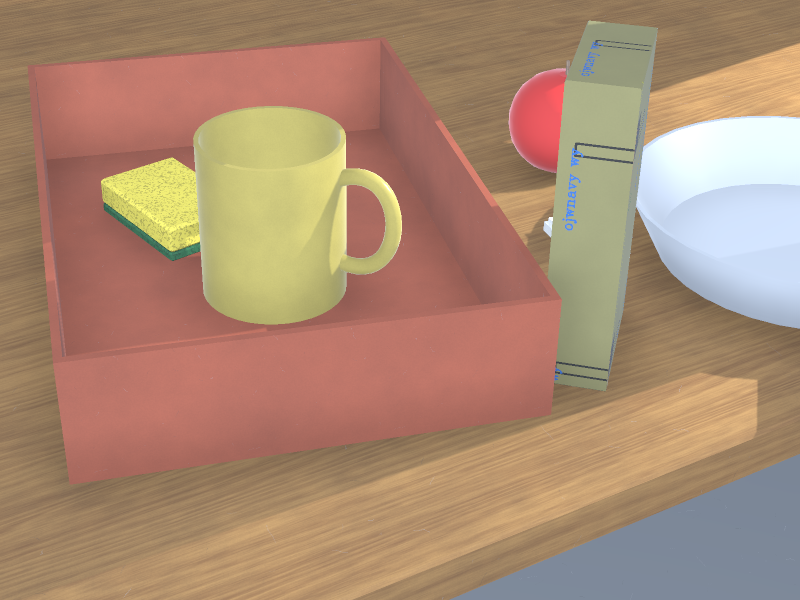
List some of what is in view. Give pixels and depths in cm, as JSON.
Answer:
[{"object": "mug", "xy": [280, 214], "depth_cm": 79.3}, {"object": "sponge", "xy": [157, 206], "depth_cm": 90.5}]

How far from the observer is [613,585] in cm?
197.6

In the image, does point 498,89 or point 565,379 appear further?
point 498,89

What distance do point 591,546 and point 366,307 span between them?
128.3 centimetres

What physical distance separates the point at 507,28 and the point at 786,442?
602mm

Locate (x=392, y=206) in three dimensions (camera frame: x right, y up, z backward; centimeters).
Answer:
(-0.4, 5.5, -81.2)

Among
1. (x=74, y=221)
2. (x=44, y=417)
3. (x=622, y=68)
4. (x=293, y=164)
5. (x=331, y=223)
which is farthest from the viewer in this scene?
(x=74, y=221)

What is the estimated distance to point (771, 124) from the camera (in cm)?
99.8

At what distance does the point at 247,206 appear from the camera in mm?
791

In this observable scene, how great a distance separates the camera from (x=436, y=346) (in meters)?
0.720

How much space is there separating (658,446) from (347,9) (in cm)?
68.3

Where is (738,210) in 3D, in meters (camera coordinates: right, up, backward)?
(0.235, 0.062, -0.964)

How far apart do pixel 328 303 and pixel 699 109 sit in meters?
0.425

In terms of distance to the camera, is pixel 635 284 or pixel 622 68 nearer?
pixel 622 68

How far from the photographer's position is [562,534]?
0.704 metres

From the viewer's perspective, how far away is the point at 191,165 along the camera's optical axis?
1.010 metres

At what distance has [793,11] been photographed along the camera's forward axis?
4.316 feet

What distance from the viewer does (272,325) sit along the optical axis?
831mm
